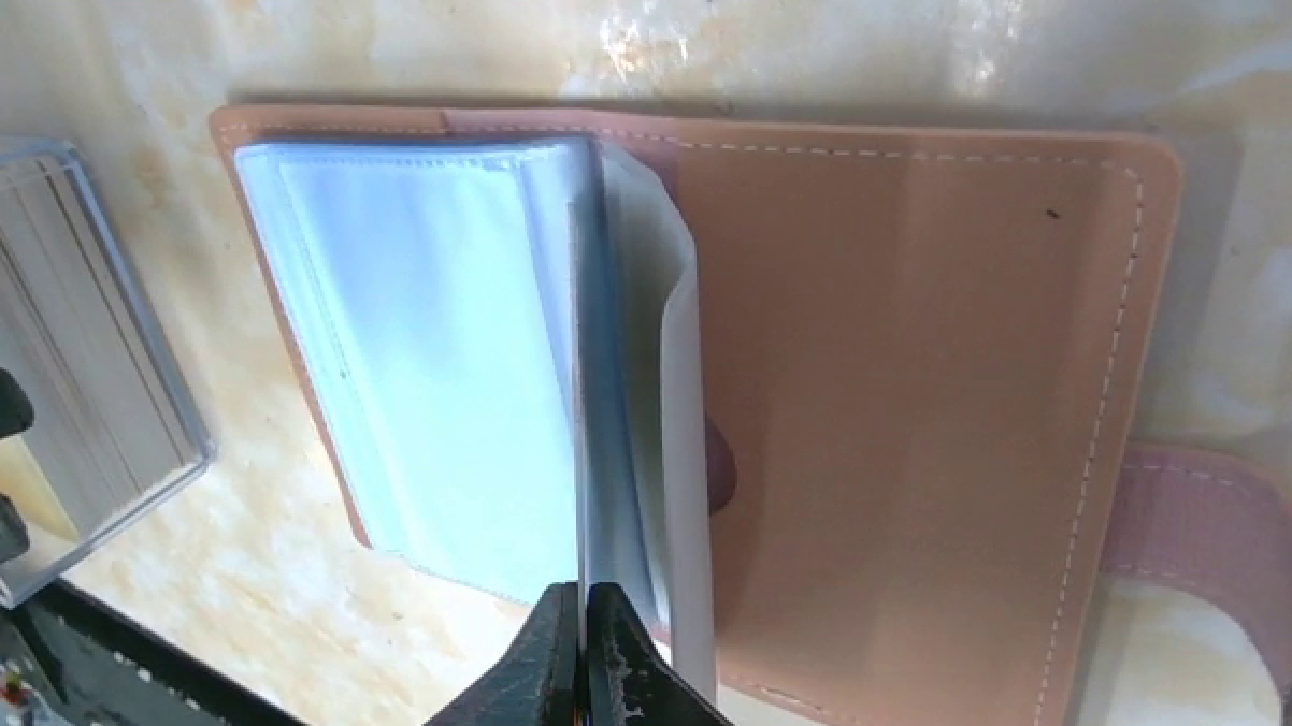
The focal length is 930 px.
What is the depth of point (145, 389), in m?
0.237
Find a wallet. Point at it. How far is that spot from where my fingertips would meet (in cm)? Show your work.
Where the fingertips would meet: pixel (586, 601), depth ~ 14.9 cm
Wallet: pixel (652, 325), depth ~ 14.2 cm
Ahead = object depth - fingertip depth = 14.2 - 14.9 = -0.7 cm
Right of the fingertips ~ 1.0 cm
Down from the fingertips ~ -4.3 cm
Total distance = sqrt(ahead**2 + right**2 + down**2) = sqrt((-0.7)**2 + 1.0**2 + (-4.3)**2) = 4.5 cm
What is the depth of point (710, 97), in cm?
12.3
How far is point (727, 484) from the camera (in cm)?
15.9
